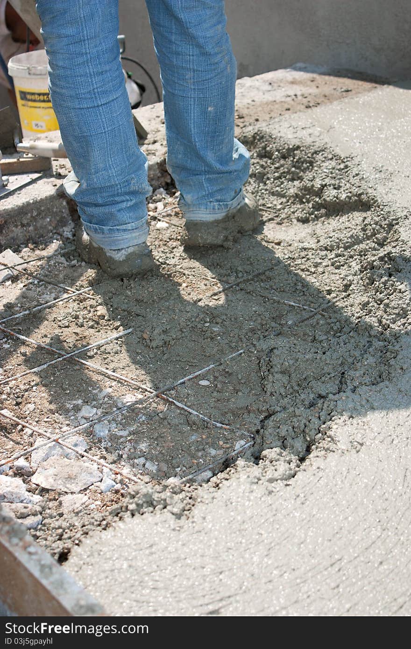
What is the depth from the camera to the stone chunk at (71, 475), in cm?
152.1
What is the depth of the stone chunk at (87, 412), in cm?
171.8
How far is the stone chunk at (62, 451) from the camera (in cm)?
158.8
